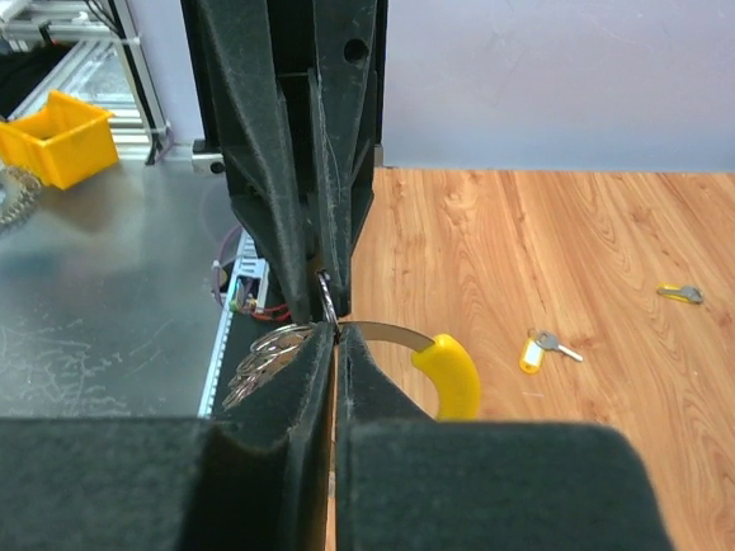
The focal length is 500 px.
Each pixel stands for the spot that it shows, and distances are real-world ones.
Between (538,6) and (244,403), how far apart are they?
0.731 meters

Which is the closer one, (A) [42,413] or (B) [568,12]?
(A) [42,413]

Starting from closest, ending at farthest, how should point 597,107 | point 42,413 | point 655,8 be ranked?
point 42,413
point 655,8
point 597,107

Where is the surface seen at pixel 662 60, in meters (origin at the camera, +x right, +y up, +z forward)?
(0.424, 0.310, 0.708)

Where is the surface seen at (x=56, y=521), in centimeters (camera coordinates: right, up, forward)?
(-1.9, -1.5, 2.9)

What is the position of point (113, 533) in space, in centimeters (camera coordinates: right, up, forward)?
(-1.5, -1.5, 2.9)

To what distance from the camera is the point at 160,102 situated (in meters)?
0.752

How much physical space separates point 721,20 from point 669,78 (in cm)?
8.6

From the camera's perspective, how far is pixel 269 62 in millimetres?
149

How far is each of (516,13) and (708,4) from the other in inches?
9.94

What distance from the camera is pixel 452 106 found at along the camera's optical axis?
0.764 m

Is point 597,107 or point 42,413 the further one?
point 597,107

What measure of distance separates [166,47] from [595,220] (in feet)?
2.161

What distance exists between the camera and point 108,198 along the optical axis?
71.1 cm

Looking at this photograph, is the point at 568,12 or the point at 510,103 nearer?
the point at 568,12

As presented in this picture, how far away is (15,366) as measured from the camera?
1.719ft

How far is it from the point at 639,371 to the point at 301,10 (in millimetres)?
530

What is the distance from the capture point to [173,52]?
0.698 m

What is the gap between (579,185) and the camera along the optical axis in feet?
2.475

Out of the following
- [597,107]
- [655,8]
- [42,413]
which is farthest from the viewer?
[597,107]

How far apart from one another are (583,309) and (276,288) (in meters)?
0.372

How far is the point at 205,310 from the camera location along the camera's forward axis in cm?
58.1

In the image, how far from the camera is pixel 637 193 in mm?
745
